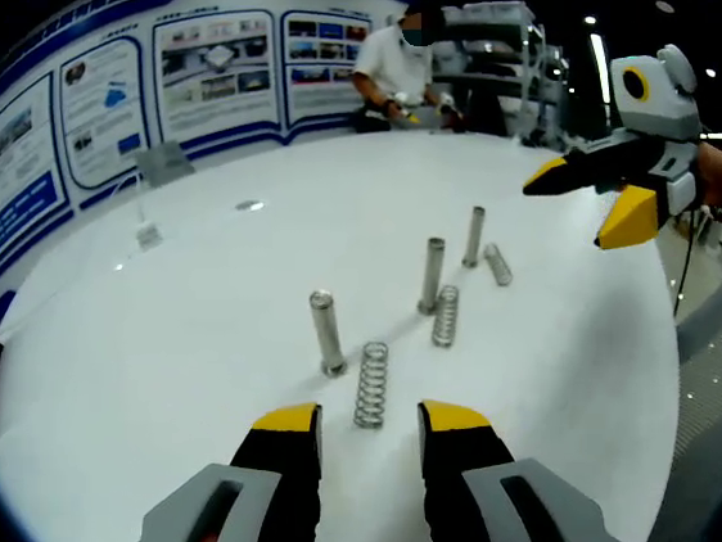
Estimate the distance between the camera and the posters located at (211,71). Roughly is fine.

135 centimeters

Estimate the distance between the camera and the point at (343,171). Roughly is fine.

56 centimeters

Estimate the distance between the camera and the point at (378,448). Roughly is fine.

12 centimeters

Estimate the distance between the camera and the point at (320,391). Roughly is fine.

15 centimeters

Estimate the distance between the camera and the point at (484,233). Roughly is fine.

31 centimeters

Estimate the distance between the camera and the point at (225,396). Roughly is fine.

14 centimeters

